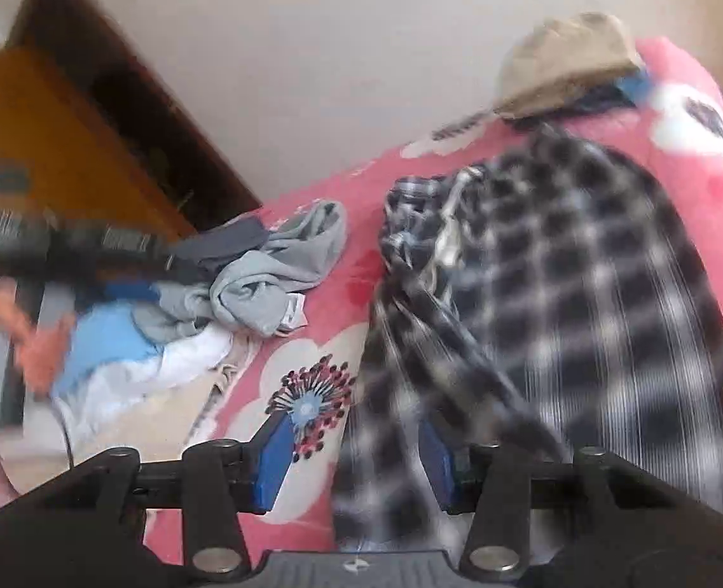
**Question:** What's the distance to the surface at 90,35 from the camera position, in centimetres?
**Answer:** 184.8cm

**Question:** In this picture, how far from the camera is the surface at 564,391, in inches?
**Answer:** 12.7in

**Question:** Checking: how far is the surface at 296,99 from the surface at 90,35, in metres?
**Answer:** 1.235m

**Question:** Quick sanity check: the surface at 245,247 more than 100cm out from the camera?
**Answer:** no

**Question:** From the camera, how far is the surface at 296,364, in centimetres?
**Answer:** 56.8cm

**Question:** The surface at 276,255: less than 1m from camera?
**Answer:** yes

